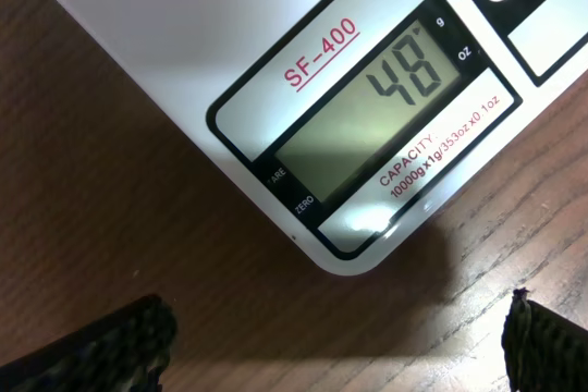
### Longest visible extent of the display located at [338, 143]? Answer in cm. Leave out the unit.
5.1

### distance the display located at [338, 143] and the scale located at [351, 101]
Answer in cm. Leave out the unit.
1.1

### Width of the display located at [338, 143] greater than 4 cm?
no

